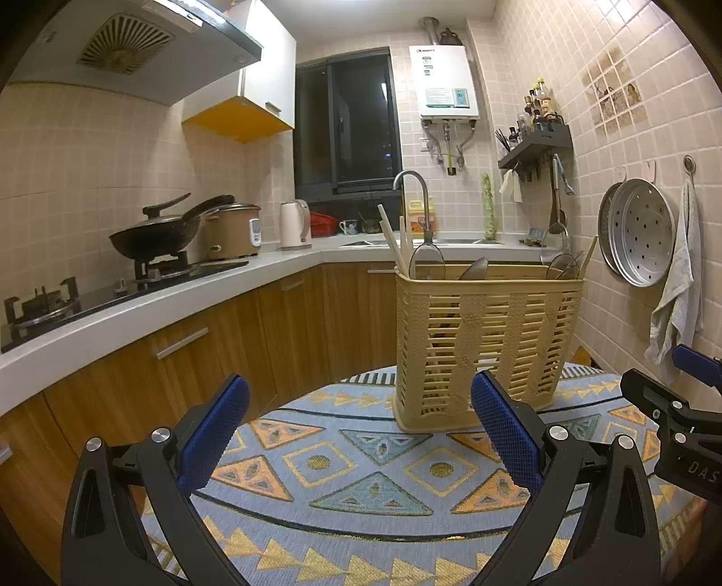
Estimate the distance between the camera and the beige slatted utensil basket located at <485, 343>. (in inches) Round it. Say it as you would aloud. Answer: Eight inches.
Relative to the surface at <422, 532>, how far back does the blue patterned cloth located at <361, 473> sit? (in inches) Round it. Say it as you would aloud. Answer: Two inches.
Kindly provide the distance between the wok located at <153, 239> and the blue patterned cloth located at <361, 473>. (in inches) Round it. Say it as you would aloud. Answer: Thirty inches.
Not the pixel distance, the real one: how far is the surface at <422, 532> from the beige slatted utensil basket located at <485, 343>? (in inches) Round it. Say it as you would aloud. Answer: Six inches.
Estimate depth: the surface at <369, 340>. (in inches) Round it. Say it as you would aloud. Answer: Forty-seven inches.
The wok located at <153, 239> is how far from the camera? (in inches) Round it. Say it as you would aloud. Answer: Twenty-three inches.
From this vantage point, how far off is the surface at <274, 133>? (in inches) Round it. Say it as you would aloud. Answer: Fifty-three inches.
